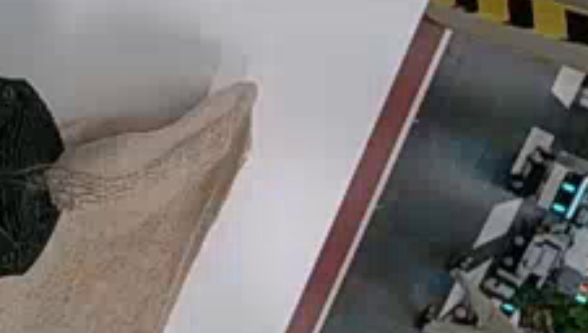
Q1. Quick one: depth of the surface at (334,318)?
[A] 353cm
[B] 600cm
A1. [A]

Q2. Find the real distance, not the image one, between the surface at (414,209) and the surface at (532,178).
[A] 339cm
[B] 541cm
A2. [A]

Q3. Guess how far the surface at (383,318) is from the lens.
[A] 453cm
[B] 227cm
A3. [A]

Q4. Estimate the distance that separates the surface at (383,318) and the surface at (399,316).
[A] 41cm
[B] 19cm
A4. [A]

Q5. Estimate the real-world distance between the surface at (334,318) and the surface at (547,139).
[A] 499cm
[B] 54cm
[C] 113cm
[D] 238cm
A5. [A]

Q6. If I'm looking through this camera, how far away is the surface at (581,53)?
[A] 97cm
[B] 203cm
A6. [B]

